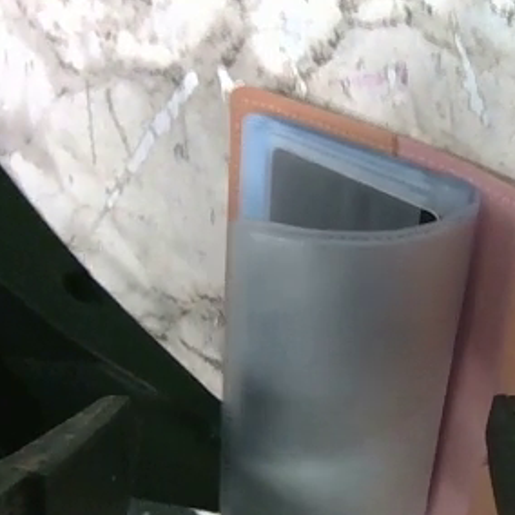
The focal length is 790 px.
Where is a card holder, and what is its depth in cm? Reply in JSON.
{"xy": [390, 263], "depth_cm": 14.6}
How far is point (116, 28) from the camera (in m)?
0.27
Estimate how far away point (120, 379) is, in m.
0.16
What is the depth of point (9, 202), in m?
0.16
